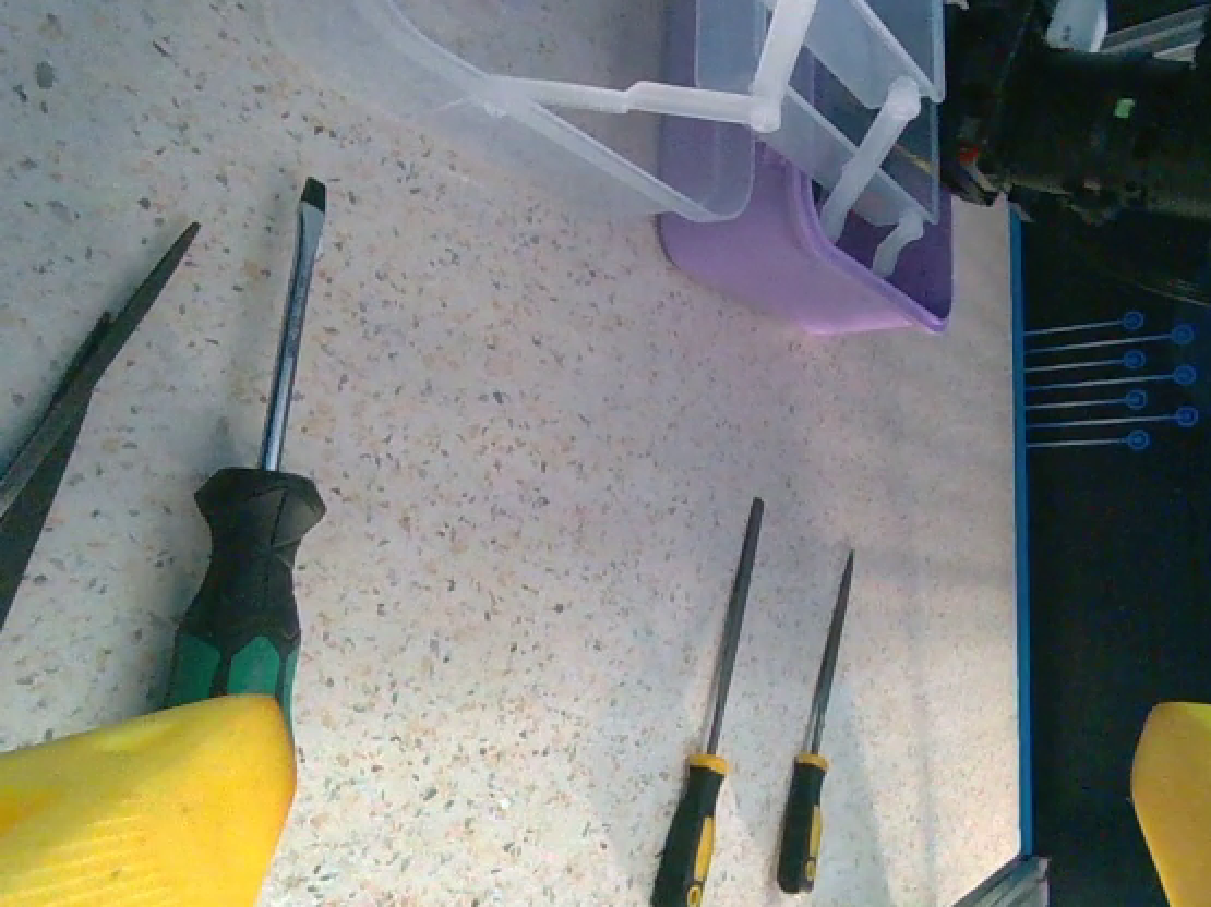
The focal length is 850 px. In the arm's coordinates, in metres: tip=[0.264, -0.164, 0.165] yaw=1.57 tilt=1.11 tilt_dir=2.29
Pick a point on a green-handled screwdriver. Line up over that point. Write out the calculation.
Green-handled screwdriver: pixel (241, 567)
Spot straight below the gripper: (113, 657)
Error right in the picture ≈ 0.015 m
Error up in the picture ≈ 0.020 m
Picture right, in the arm's axes = (cos(yaw), sin(yaw)) = (cos(1.57), sin(1.57)) = (0.001, 1.000)
Picture up, in the arm's axes = (-sin(yaw), cos(yaw)) = (-1.000, 0.001)
Move = error right * picture right + error up * picture up = 0.015 * (0.001, 1.000) + 0.020 * (-1.000, 0.001) = (-0.020, 0.015) m
New position = tip + move = (0.264, -0.164) + (-0.020, 0.015) = (0.244, -0.149) m
Length of the move = sqrt((-0.020)^2 + 0.015^2) = 0.025 m
Lined up before the move (within 0.02 m)? 0.025 >= 0.02, so no
